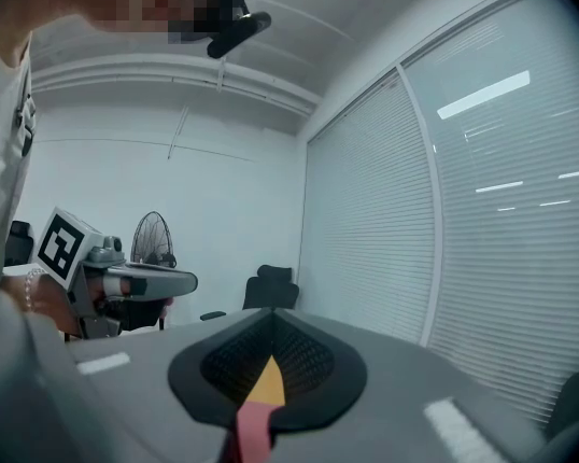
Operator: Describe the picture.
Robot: A wide-angle view across a grey surface in a white-walled room shows a black gripper in front, a hand with a marker-cube device at left, a fan, a black office chair and glass panels with blinds.
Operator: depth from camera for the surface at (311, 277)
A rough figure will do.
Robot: 1.3m
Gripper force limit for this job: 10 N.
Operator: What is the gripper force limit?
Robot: The gripper force limit is 10 N.
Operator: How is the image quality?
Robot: The picture is a little soft with a cool tint and wide-angle distortion, and a patch at the top is pixelated.
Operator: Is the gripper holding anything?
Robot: A yellow and pink item sits at the black gripper's tips, but it isn't clear whether it is being held.
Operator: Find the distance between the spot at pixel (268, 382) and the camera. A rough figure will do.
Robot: 0.5m
